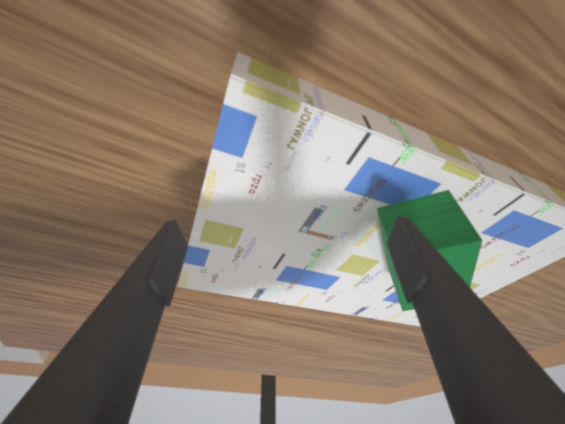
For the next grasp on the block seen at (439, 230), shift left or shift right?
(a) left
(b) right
b
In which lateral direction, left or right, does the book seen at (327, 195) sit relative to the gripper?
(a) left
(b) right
b
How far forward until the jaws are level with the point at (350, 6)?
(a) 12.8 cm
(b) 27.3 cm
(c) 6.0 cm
c
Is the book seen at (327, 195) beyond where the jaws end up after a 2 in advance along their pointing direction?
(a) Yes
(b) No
b
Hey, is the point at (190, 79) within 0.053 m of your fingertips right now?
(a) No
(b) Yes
a
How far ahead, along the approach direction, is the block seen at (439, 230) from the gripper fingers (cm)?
1.3 cm
